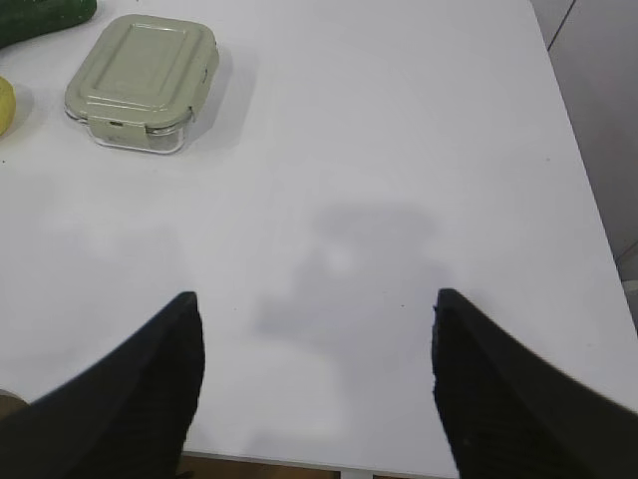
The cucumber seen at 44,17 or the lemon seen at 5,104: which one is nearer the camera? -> the lemon
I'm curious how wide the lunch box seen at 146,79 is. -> 0.106 metres
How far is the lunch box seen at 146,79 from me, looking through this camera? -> 0.409 metres
